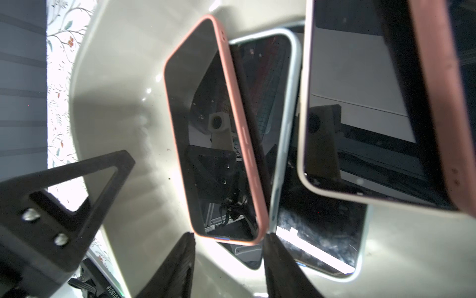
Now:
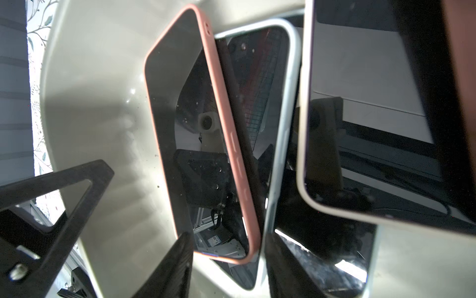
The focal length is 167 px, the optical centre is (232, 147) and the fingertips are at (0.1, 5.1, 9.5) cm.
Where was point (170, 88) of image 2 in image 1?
[186, 89]
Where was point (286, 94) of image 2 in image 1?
[288, 92]
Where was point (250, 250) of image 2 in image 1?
[259, 231]
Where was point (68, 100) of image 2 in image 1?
[94, 98]
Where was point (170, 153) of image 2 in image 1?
[182, 148]
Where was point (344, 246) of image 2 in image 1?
[338, 227]
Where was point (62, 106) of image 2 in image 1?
[89, 103]
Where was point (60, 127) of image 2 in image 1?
[85, 121]
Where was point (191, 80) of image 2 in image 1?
[205, 82]
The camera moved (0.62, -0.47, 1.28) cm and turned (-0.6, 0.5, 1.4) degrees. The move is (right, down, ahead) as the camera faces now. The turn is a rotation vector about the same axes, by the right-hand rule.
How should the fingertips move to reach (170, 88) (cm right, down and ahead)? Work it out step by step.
Match in image 1: (186, 89)
Lens distortion: small
With the camera's turn undone = (186, 89) rotated by (0.6, -0.5, -1.4) degrees = (183, 88)
Parallax in x = 183 - 170 = 13 px
Pixels from centre = 183 - 232 = -49 px
Depth = (focal length × move right - pixels from centre × move ahead) / parallax = (167 × 0.62 - (-49) × 1.28) / 13 = (103.54 - (-62.72)) / 13 = 166.26 / 13 = 12.8 cm
Right of the camera ≈ -4.7 cm
Down from the camera ≈ -4.2 cm
From the fingertips = (right, down, depth) - fingertips = (-4.7, -4.2, 12.8) - (0.1, 5.1, 9.5) = (-4.8, -9.3, 3.3) cm
Between the fingers? no
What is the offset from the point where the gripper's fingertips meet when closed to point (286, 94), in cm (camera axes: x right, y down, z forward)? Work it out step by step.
Match in image 1: (288, 92)
Lens distortion: small
With the camera's turn undone = (288, 92) rotated by (0.6, -0.5, -1.4) degrees = (285, 89)
Parallax in y = 89 - 94 = -5 px, too small to triangulate
Depth by eye ≈ 8.9 cm
Right of the camera ≈ 2.9 cm
Down from the camera ≈ -2.6 cm
From the fingertips = (right, down, depth) - fingertips = (2.9, -2.6, 8.9) - (0.1, 5.1, 9.5) = (2.8, -7.7, -0.6) cm
Between the fingers? no
